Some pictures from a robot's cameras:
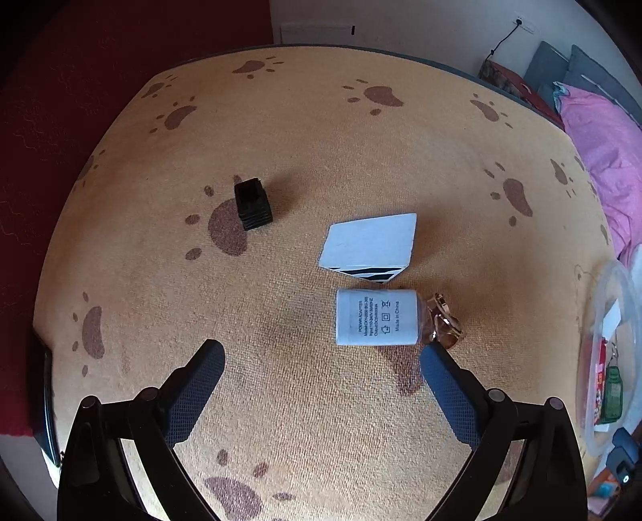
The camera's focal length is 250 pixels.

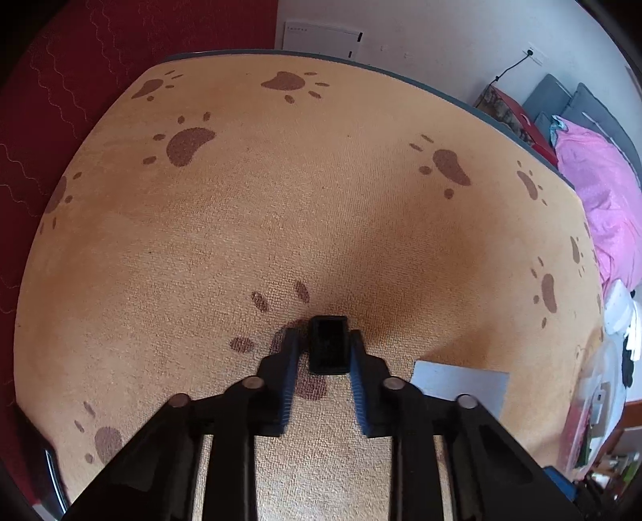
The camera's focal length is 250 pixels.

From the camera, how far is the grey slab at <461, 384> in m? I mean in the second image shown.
0.112 m

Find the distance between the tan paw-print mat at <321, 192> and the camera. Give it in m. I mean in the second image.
0.155 m

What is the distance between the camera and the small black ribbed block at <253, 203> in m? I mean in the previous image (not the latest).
0.139 m

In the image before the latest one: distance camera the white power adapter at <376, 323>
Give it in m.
0.121 m

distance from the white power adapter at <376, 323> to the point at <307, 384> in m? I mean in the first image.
0.054 m

